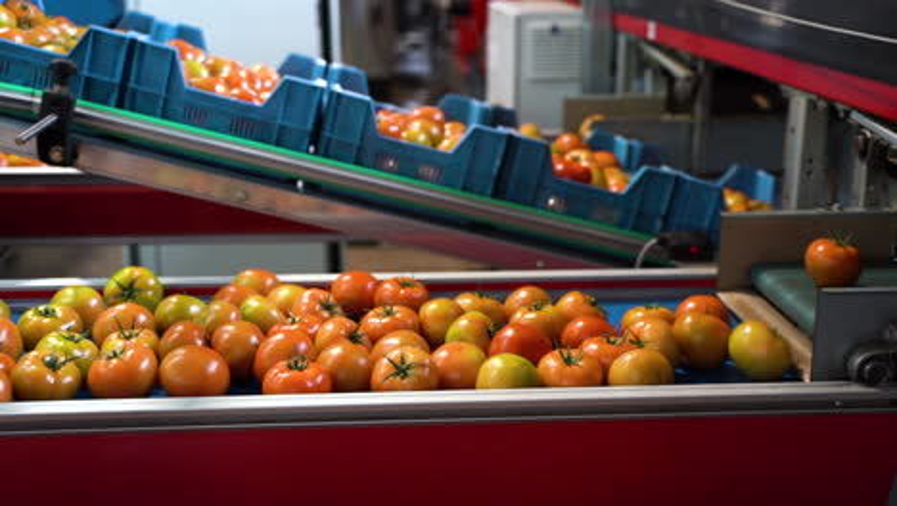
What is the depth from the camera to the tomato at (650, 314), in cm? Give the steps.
Edges: (620, 320), (674, 311)
Actual span across the line of sight ≈ 13.5 cm
Span in pixels = √((674 - 620)² + (320 - 311)²) = 55 px
Focal length ≈ 1070 px
Depth = focal length · actual span / span in pixels = 1070 · 13.5 / 55 = 262.6 cm
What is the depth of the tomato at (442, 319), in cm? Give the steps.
Edges: (456, 301), (429, 342)
Actual span across the line of sight ≈ 11.9 cm
Span in pixels = √((456 - 429)² + (342 - 301)²) = 49 px
Depth = focal length · actual span / span in pixels = 1070 · 11.9 / 49 = 259.9 cm
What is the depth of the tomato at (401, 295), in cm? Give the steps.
Edges: (375, 289), (429, 295)
Actual span across the line of sight ≈ 13.9 cm
Span in pixels = √((429 - 375)² + (295 - 289)²) = 54 px
Depth = focal length · actual span / span in pixels = 1070 · 13.9 / 54 = 275.4 cm
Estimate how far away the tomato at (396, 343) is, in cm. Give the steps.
Edges: (370, 354), (428, 344)
Actual span across the line of sight ≈ 13.2 cm
Span in pixels = √((428 - 370)² + (354 - 344)²) = 59 px
Depth = focal length · actual span / span in pixels = 1070 · 13.2 / 59 = 239.4 cm
